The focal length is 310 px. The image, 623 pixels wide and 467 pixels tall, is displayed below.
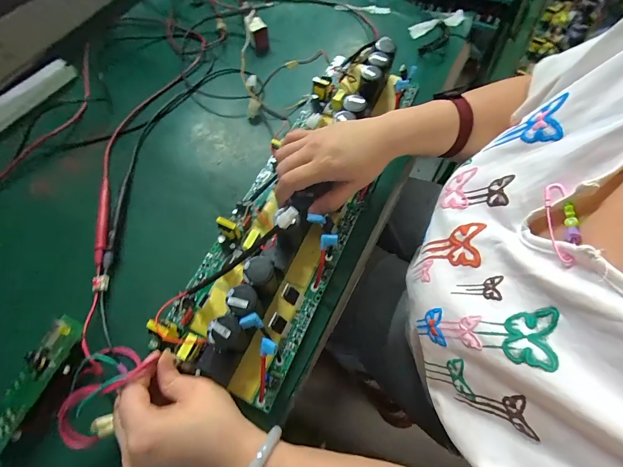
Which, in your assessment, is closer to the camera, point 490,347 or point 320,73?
point 490,347

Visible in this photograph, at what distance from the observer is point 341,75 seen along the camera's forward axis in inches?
17.22

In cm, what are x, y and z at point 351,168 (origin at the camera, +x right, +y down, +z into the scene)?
(4.1, -6.7, 31.6)

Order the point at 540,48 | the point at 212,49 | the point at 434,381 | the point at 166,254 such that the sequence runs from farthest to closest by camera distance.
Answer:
the point at 540,48
the point at 212,49
the point at 166,254
the point at 434,381

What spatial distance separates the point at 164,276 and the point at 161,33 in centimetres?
42.7

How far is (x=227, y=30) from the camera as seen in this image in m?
0.498

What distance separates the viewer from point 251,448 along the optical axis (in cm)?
24.3

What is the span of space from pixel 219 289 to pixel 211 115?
0.840ft

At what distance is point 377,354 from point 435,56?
0.497 metres

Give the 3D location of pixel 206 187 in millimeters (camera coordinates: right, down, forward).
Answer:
(-138, -60, 403)

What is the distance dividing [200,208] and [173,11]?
0.369m

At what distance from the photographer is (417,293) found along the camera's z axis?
0.296 m

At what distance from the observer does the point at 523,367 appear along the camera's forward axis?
0.181 m

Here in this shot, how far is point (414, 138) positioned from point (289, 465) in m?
0.328

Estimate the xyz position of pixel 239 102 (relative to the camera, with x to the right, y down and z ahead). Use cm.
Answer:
(-10.2, -18.6, 43.6)

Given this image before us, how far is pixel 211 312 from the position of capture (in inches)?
12.87

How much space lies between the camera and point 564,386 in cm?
16.4

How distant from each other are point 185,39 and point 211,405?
1.735ft

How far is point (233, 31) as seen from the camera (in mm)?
498

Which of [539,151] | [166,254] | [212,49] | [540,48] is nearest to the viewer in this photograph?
[539,151]

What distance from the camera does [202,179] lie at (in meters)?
0.404

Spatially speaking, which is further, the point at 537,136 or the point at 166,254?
the point at 166,254

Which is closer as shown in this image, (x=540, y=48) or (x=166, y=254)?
(x=166, y=254)
